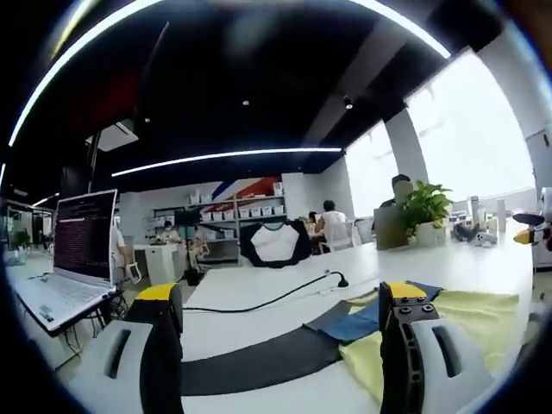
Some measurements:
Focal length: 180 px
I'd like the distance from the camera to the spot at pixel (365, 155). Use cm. 365.0 centimeters
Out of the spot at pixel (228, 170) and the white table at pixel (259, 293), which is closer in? the white table at pixel (259, 293)
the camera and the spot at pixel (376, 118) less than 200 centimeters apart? no
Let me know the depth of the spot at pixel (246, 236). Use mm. 1162 millimeters
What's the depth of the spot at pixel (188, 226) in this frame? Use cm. 341.9 centimeters
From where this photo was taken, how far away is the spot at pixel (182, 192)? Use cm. 507.1 centimeters
